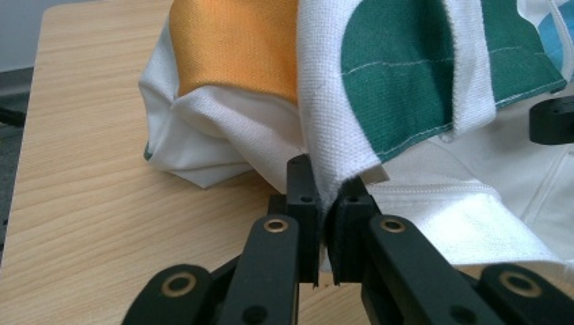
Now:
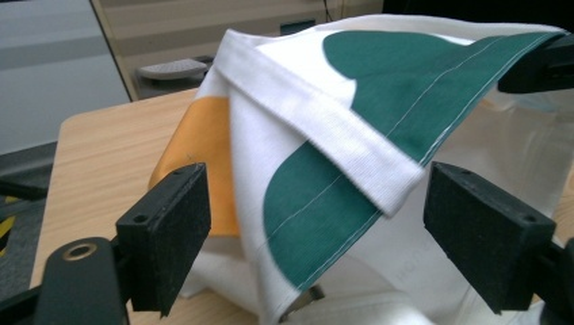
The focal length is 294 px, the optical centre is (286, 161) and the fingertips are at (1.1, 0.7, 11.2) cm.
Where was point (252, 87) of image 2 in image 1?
out of view
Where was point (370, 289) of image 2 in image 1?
[452, 181]
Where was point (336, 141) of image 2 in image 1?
out of view
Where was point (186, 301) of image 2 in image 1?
[203, 192]
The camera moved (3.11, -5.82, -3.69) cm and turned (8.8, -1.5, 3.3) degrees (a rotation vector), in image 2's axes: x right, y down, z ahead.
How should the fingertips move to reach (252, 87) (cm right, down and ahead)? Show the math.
Same point in image 1: out of view, so can't triangulate
Estimated depth ≈ 15.5 cm
Right of the camera = (x - centre x) · depth / focal length = (252 - 286) · 15.5 / 294 = -1.8 cm
Down from the camera = (y - centre y) · depth / focal length = (87 - 161) · 15.5 / 294 = -3.9 cm
From the fingertips = (right, down, depth) - fingertips = (-1.8, -3.9, 15.5) - (1.1, 0.7, 11.2) = (-2.9, -4.6, 4.3) cm
Between the fingers? no
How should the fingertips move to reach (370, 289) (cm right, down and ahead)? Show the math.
Same point in image 1: (452, 181)
Lens distortion: small
Without the rotation = (452, 181) rotated by (-8.8, 1.5, -3.3) degrees = (468, 218)
Parallax in x = 468 - 370 = 98 px
Pixels from centre = 468 - 286 = 182 px
Depth = (focal length · move right - pixels from centre · move ahead) / parallax = (294 · 3.11 - 182 · (-3.69)) / 98 = (914.34 - (-671.58)) / 98 = 1585.92 / 98 = 16.2 cm
Right of the camera = (x - centre x) · depth / focal length = (370 - 286) · 16.2 / 294 = 4.6 cm
Down from the camera = (y - centre y) · depth / focal length = (289 - 161) · 16.2 / 294 = 7.1 cm
From the fingertips = (right, down, depth) - fingertips = (4.6, 7.1, 16.2) - (1.1, 0.7, 11.2) = (3.5, 6.4, 5.0) cm
Between the fingers? no
